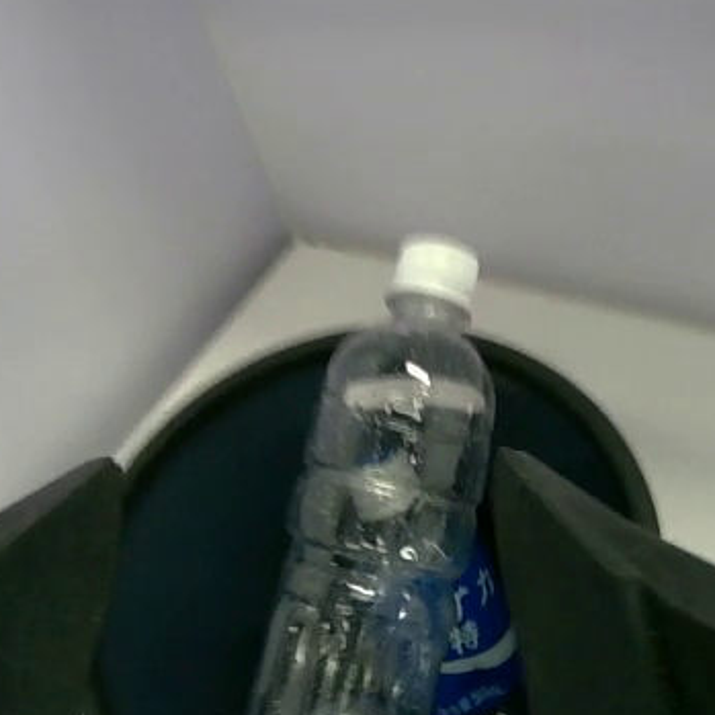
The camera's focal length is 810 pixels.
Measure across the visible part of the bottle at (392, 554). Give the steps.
Physical span ≈ 6.0 cm
Edge pixels: (292, 532), (464, 570)
Span in pixels = sqrt((464 - 292)^2 + (570 - 532)^2) = 176 px
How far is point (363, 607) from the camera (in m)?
0.256
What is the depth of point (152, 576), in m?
0.298
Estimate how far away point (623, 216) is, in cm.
55.7
